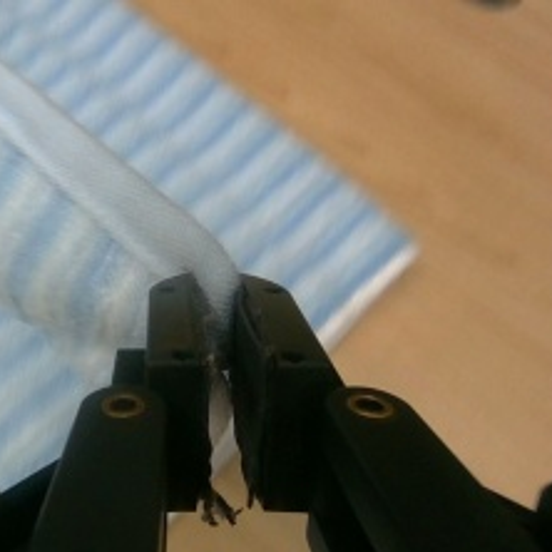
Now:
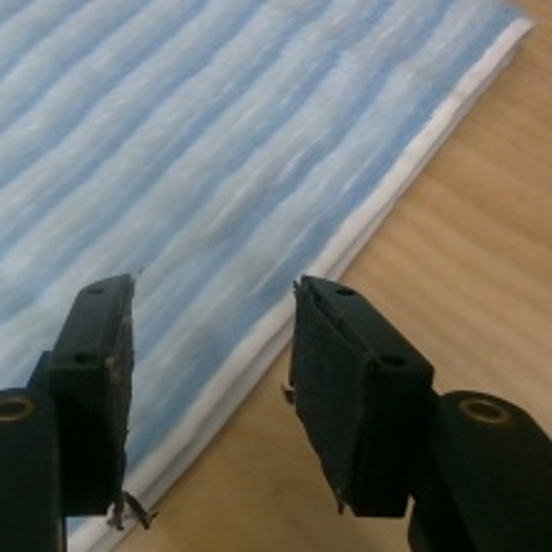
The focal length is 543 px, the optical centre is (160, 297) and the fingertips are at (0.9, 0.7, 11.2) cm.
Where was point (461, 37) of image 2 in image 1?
[358, 259]
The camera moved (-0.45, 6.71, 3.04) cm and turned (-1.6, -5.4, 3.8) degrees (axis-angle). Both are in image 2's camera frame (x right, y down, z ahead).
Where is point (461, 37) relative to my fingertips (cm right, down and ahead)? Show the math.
Same point in image 1: (358, 259)
Lens distortion: small
Corrected for the turn = (358, 259) rotated by (1.6, 5.4, -3.8) degrees = (415, 227)
Disparity in y = 227 - 37 = 190 px
Pixels from centre = 227 - 297 = -70 px
Depth = (focal length * move down - pixels from centre * move ahead) / disparity = (543 * 6.71 - (-70) * 3.04) / 190 = (3643.53 - (-212.8)) / 190 = 3856.33 / 190 = 20.3 cm
Right of the camera ~ 11.4 cm
Down from the camera ~ -9.8 cm
Offset = (right, down, depth) - fingertips = (11.4, -9.8, 20.3) - (0.9, 0.7, 11.2) = (10.5, -10.5, 9.1) cm
Would closing now pinch that exact spot? no
